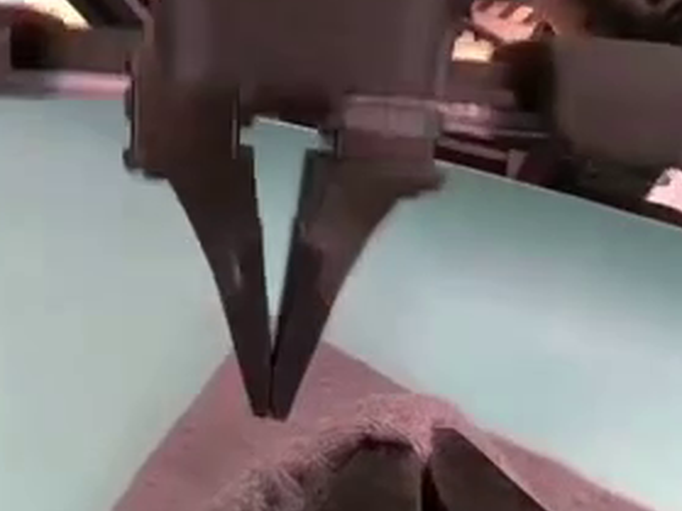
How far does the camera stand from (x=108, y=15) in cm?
30.6

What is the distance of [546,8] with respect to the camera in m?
0.30

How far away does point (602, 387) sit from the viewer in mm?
332

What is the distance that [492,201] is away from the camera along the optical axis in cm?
36.8

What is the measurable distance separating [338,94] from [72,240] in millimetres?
218

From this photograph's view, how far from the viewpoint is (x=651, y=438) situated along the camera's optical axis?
1.040 ft

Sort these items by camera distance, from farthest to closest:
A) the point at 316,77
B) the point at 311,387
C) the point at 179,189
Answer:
the point at 311,387 > the point at 179,189 > the point at 316,77

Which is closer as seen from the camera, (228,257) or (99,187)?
(228,257)

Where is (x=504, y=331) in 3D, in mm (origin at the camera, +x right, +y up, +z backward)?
(71, -33, -345)

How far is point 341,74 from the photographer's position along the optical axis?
5.42 inches

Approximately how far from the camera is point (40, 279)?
31.2 centimetres

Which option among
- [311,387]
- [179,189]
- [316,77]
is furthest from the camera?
[311,387]

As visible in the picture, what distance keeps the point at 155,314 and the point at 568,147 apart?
0.587 feet

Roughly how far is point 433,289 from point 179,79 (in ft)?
0.75

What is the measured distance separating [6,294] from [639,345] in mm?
260

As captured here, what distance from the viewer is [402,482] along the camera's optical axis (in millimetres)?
84

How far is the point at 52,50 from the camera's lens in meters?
0.19

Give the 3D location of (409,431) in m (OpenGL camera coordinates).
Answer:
(0.009, -0.023, -0.101)

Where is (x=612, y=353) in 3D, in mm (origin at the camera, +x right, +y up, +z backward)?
(115, -42, -337)

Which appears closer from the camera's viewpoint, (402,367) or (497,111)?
(497,111)

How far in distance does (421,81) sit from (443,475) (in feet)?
0.25

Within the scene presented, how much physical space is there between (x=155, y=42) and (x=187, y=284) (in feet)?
0.64
